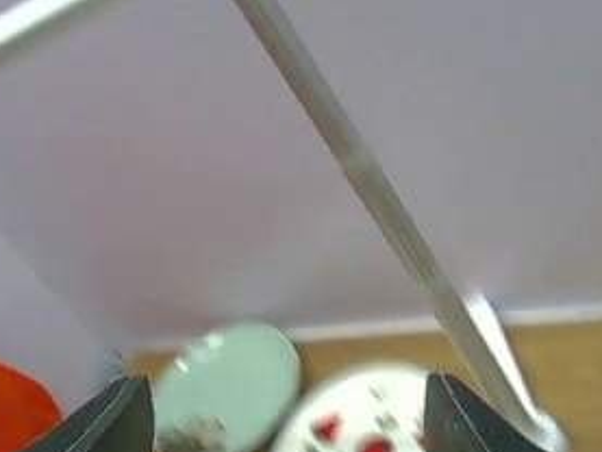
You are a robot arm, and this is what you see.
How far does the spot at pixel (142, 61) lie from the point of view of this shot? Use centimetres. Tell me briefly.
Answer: The spot at pixel (142, 61) is at a depth of 78.6cm.
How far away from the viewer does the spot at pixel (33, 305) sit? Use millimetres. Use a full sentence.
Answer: The estimated depth of the spot at pixel (33, 305) from the camera is 1065mm.
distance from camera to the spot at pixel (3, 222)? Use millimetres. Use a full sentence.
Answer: The spot at pixel (3, 222) has a depth from the camera of 1022mm.
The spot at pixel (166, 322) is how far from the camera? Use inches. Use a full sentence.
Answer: The spot at pixel (166, 322) appears at a camera distance of 42.6in.
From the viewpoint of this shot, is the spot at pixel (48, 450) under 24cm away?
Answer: Yes
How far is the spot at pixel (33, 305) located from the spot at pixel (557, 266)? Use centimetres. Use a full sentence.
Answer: The direct distance between the spot at pixel (33, 305) and the spot at pixel (557, 266) works out to 63.3cm.
